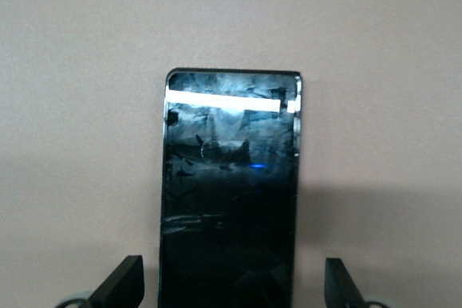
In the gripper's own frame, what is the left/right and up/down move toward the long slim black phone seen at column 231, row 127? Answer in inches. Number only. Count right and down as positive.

(-0.1, -2.9)

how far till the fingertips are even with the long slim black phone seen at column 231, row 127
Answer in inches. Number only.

0.2

